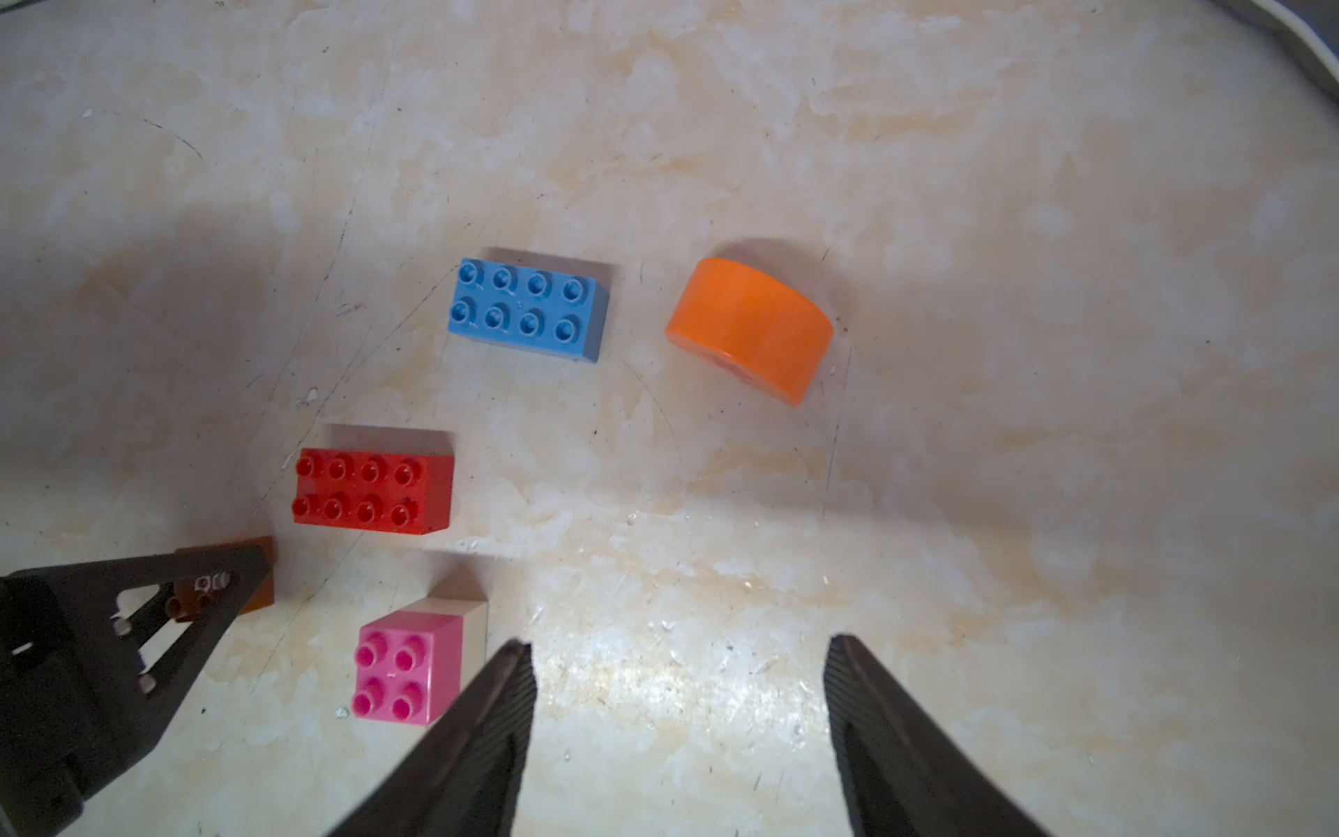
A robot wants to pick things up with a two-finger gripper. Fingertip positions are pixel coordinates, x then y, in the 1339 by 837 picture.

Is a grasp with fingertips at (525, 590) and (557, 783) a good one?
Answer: No

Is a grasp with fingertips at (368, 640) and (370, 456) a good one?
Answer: No

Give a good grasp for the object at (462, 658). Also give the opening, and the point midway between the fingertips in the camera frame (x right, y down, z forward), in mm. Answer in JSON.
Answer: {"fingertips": [[441, 740], [448, 553]], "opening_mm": 73, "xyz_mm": [-99, 94, 203]}

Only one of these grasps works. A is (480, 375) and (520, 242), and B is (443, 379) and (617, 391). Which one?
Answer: A

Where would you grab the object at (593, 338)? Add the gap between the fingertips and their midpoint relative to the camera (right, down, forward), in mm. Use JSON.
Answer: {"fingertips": [[522, 377], [546, 255]], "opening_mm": 54, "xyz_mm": [-65, -42, 218]}

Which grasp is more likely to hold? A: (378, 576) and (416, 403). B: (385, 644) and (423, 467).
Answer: A

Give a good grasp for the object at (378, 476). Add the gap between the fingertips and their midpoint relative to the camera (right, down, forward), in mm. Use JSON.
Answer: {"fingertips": [[377, 548], [390, 427]], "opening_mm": 53, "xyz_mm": [-137, 33, 221]}

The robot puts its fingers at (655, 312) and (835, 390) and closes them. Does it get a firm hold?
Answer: Yes

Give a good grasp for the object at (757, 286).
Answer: [[645, 356], [856, 320]]

